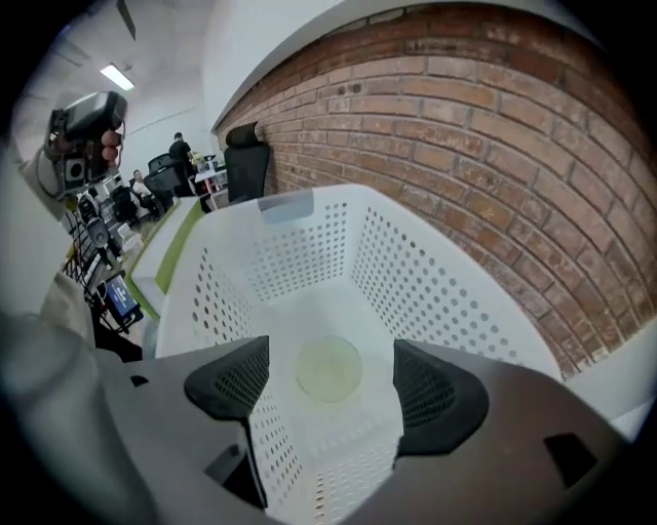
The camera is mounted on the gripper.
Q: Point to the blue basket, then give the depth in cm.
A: This image doesn't seem to have a blue basket in it.
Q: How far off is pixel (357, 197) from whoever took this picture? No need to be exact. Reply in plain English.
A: 23 centimeters.
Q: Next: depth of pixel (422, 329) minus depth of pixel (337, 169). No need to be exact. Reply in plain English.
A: Estimated -38 centimeters.
